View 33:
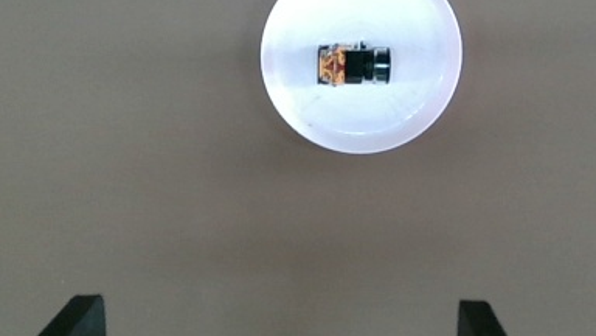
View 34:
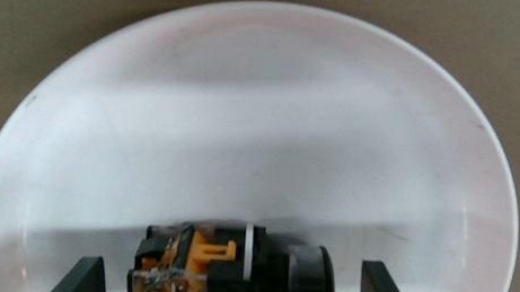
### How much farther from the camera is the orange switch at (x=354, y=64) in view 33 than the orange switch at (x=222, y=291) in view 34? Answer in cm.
40.9 cm

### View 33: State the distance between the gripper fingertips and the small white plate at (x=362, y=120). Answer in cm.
42.6 cm

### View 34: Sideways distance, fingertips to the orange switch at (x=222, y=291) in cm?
Left: 0.3 cm

